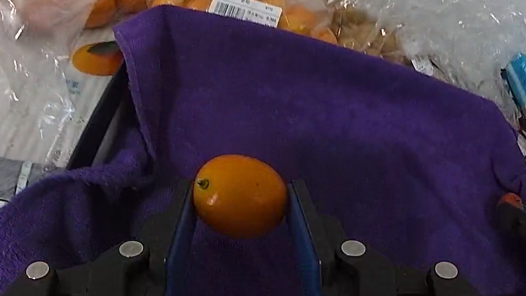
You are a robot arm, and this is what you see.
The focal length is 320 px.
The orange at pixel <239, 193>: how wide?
about 0.032 meters

